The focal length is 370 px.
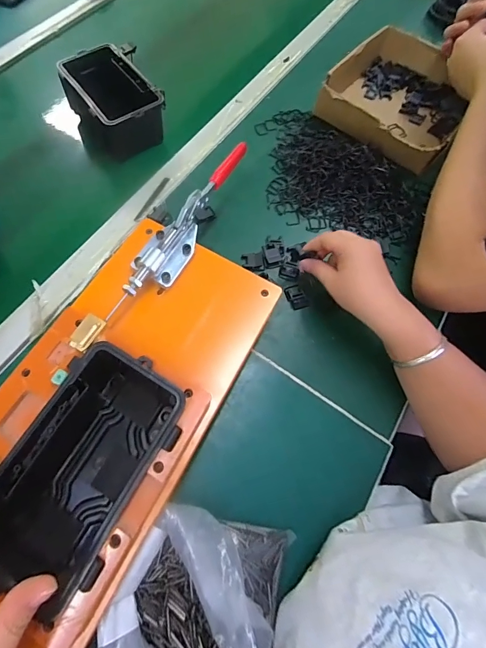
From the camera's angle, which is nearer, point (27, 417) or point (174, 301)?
point (27, 417)

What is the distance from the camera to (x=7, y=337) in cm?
41.9

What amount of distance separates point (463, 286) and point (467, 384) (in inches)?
4.34

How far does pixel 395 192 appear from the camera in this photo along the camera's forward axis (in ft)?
1.756

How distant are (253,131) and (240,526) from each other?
0.535m

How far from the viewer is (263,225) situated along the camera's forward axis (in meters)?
0.515

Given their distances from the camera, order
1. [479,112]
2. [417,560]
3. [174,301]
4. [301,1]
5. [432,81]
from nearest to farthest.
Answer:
[417,560] < [174,301] < [479,112] < [432,81] < [301,1]

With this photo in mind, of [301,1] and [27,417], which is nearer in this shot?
[27,417]

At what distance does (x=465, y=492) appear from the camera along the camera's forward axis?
14.37 inches

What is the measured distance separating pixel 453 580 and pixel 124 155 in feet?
1.954

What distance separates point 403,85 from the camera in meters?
0.624

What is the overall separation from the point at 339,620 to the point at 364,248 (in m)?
0.311

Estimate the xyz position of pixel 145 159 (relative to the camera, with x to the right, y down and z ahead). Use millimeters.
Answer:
(-162, -272, 561)

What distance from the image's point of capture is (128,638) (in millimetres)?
318

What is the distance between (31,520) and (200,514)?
0.152 metres

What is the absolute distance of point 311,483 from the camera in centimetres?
41.8

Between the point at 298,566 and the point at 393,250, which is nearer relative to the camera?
the point at 298,566

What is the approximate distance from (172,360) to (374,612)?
23.0cm

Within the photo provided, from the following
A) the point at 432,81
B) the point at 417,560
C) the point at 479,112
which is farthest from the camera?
the point at 432,81

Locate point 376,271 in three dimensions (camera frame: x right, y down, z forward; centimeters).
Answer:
(13.8, -6.1, 41.0)

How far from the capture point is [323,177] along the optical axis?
527mm

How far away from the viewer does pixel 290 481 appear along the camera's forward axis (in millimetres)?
414

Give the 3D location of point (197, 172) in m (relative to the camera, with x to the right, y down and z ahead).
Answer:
(-0.071, -0.230, 0.522)
